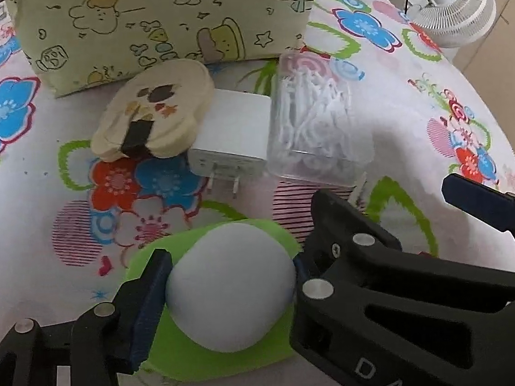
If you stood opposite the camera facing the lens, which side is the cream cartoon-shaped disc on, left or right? Right.
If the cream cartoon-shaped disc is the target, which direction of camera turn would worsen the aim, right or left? Right.
